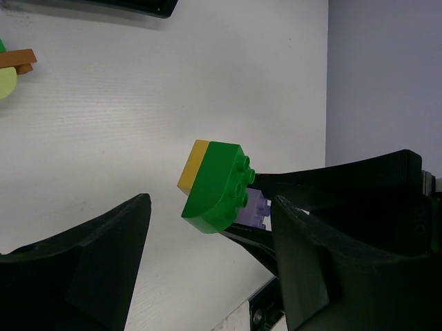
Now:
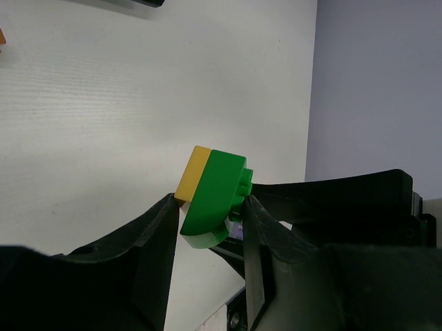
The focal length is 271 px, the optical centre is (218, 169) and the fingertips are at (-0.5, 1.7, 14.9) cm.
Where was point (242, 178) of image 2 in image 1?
[236, 164]
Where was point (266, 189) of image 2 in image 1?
[278, 178]
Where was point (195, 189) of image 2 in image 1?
[194, 177]
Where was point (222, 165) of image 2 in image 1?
[219, 154]
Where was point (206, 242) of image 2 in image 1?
[209, 225]
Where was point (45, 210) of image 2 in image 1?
[75, 207]
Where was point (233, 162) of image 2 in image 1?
[228, 150]
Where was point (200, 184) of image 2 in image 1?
[199, 172]
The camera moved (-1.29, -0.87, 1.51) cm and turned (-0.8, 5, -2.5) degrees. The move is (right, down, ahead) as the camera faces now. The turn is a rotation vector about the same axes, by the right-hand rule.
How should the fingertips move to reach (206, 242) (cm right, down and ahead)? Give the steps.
Same point in image 1: (209, 225)
Lens distortion: small
With the camera's turn undone = (209, 225) rotated by (0.8, -5, 2.5) degrees = (183, 220)
Disparity in x = 183 − 206 = -23 px
Pixels from centre = 183 − 218 = -35 px
Depth = (focal length × move right − pixels from centre × move ahead) ÷ disparity = (271 × (-1.29) − (-35) × 1.51) ÷ (-23) = (-349.59 − (-52.85)) ÷ (-23) = -296.74 ÷ (-23) = 12.9 cm
Right of the camera = (x − centre x) × depth ÷ focal length = (206 − 218) × 12.9 ÷ 271 = -0.6 cm
Down from the camera = (y − centre y) × depth ÷ focal length = (242 − 169) × 12.9 ÷ 271 = 3.5 cm
From the fingertips = (right, down, depth) − fingertips = (-0.6, 3.5, 12.9) − (-0.5, 1.7, 14.9) = (-0.1, 1.8, -2.0) cm
Between the fingers? maybe
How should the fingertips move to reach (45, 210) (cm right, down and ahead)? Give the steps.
Same point in image 1: (75, 207)
Lens distortion: small
With the camera's turn undone = (75, 207) rotated by (0.8, -5, 2.5) degrees = (42, 198)
Disparity in y = 198 − 210 = -12 px
Pixels from centre = 198 − 169 = 29 px
Depth = (focal length × move down − pixels from centre × move ahead) ÷ disparity = (271 × (-0.87) − 29 × 1.51) ÷ (-12) = (-235.77 − 43.79) ÷ (-12) = -279.56 ÷ (-12) = 23.3 cm
Right of the camera = (x − centre x) × depth ÷ focal length = (45 − 218) × 23.3 ÷ 271 = -14.9 cm
Down from the camera = (y − centre y) × depth ÷ focal length = (210 − 169) × 23.3 ÷ 271 = 3.5 cm
From the fingertips = (right, down, depth) − fingertips = (-14.9, 3.5, 23.3) − (-0.5, 1.7, 14.9) = (-14.4, 1.8, 8.4) cm
Between the fingers? no
